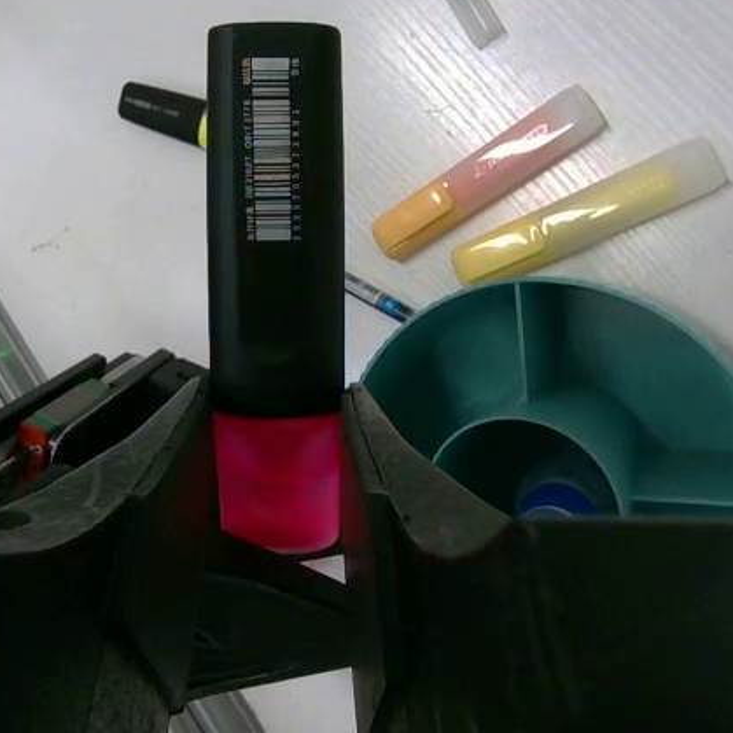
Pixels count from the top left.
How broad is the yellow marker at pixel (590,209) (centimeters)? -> 2.5 cm
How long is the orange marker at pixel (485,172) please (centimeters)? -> 11.7 cm
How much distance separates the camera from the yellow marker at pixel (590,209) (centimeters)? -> 30.2 cm
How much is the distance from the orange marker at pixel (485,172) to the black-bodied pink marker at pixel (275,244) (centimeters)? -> 22.1 cm
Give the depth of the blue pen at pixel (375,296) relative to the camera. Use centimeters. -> 35.6 cm
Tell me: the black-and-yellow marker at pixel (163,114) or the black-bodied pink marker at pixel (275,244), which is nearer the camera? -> The black-bodied pink marker
